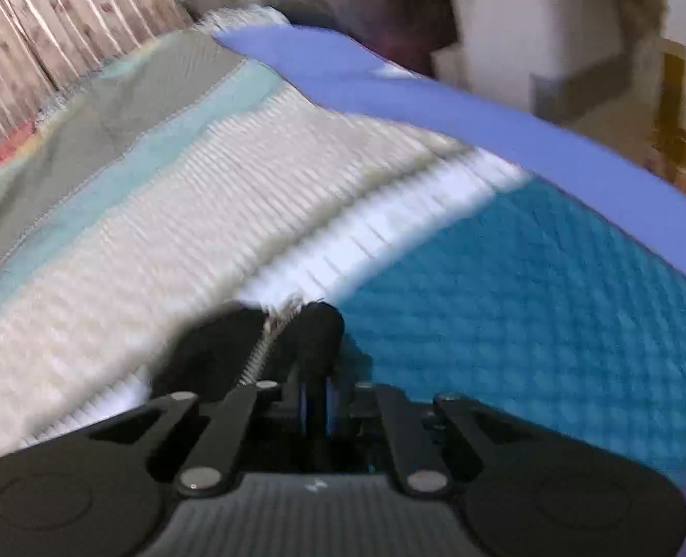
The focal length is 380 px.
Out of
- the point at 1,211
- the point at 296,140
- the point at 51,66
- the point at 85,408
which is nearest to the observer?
the point at 85,408

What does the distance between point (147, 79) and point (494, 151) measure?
0.510 meters

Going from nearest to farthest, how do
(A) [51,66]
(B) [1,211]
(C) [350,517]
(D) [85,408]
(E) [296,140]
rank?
(C) [350,517], (D) [85,408], (E) [296,140], (B) [1,211], (A) [51,66]

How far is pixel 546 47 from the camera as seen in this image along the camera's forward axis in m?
0.306

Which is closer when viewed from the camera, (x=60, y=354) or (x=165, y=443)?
(x=165, y=443)

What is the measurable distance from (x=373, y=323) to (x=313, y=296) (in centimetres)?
3.4

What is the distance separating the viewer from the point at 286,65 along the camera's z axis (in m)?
0.432

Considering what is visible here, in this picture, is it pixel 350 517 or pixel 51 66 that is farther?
pixel 51 66

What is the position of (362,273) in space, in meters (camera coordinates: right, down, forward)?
(0.009, -0.003, 0.180)

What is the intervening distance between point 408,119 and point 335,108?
78mm

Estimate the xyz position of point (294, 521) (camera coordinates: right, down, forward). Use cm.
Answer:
(-0.6, 3.5, 4.7)

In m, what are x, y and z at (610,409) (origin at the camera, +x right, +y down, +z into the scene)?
(0.099, 0.048, 0.110)

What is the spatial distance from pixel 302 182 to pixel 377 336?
12.7 centimetres

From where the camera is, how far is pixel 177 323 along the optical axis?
19.3 centimetres

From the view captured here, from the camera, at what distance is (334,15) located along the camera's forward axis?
477 millimetres

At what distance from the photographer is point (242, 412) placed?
0.256ft

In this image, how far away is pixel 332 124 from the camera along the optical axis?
0.931ft

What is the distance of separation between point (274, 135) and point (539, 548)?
0.324 meters

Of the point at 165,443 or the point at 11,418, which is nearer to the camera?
the point at 165,443

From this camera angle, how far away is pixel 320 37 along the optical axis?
44.3cm

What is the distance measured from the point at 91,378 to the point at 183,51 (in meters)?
0.515

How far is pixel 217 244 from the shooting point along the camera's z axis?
0.753ft

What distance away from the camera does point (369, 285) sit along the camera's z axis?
17.4cm
